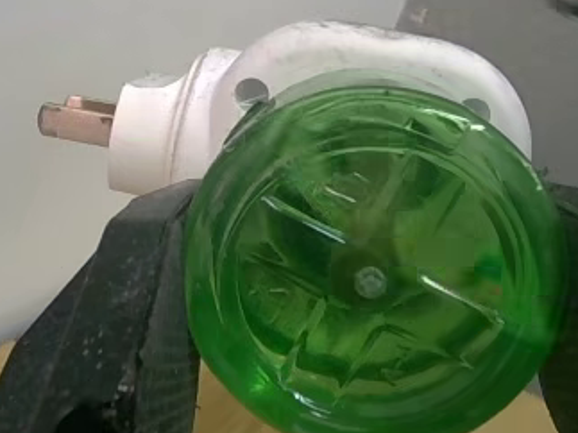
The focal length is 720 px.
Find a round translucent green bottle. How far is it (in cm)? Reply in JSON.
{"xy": [376, 246], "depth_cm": 8.2}
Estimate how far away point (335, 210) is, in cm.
8.2
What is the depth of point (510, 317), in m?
0.08
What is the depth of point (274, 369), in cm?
8.3
